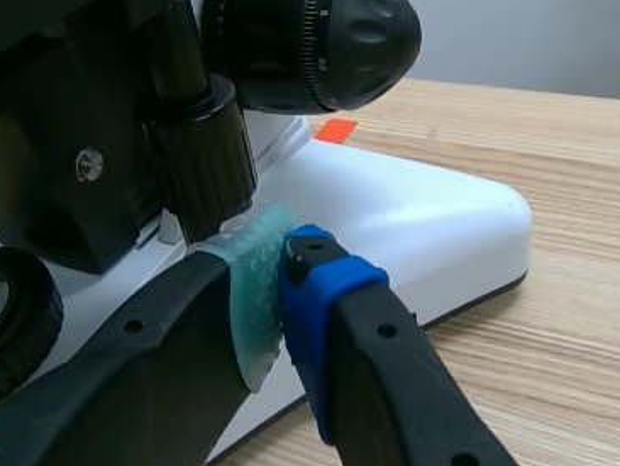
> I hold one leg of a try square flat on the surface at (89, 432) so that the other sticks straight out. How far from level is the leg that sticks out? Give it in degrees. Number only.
2
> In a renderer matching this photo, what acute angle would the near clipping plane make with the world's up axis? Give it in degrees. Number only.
38
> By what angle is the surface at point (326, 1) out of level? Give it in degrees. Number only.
47
